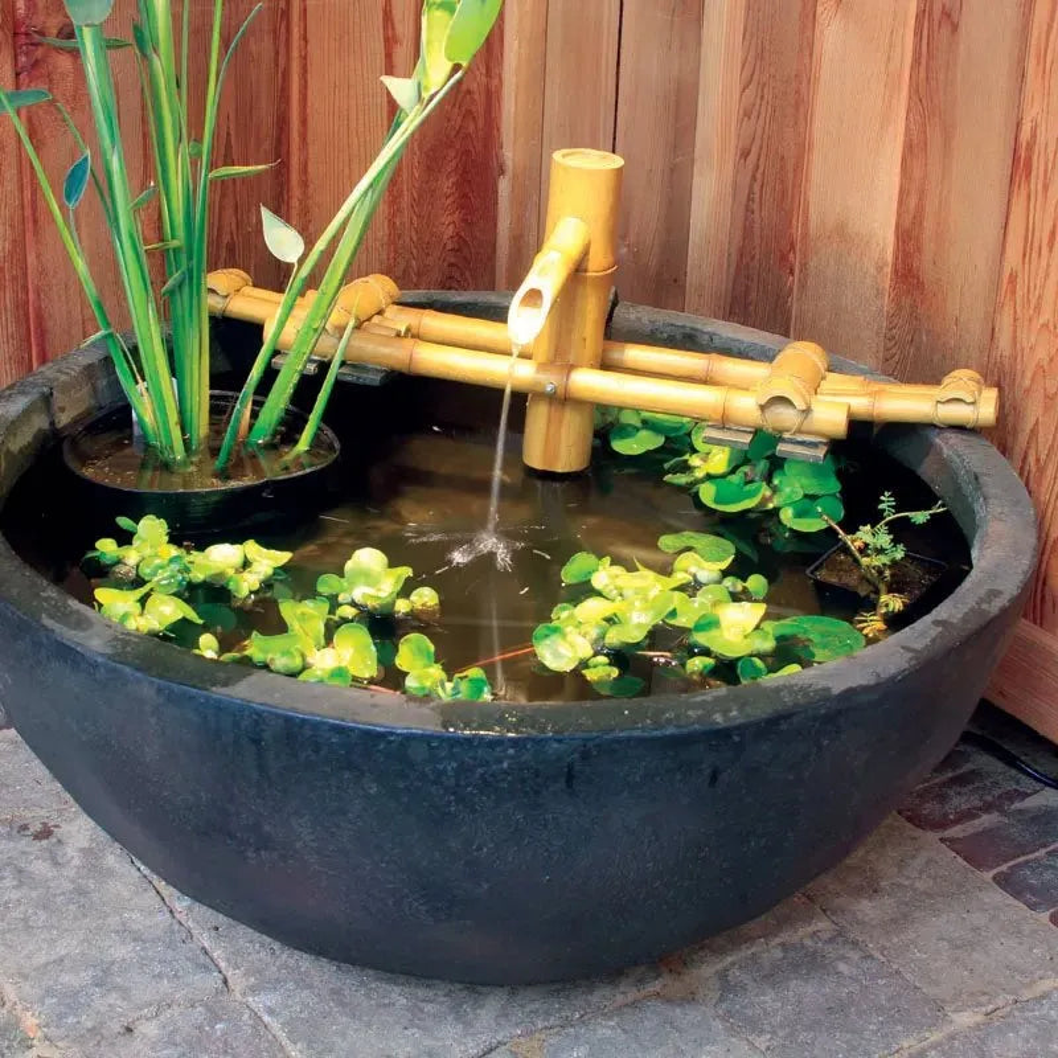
larger of pair the vertical bamboo segment at 574,306 and the bamboo fountain at 601,365: bamboo fountain
the small black pot in pond at 197,484 size along longest axis (m): 0.25
camera depth of the bamboo fountain at 601,365 (m): 2.27
